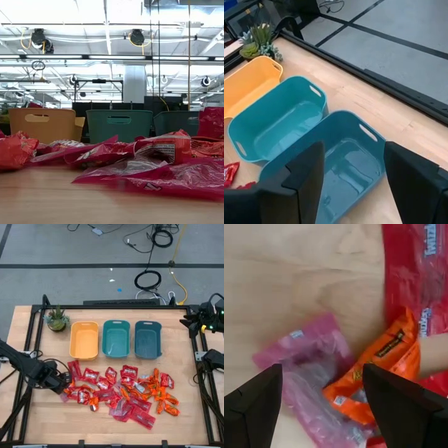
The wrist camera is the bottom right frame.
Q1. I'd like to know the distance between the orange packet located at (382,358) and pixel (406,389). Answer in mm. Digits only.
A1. 52

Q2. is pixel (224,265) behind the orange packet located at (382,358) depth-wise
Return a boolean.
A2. false

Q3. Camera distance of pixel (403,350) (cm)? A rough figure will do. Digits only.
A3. 13

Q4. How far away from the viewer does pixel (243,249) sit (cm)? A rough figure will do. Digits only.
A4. 10

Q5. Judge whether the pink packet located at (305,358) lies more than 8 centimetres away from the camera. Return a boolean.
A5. true

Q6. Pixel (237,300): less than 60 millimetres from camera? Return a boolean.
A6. false

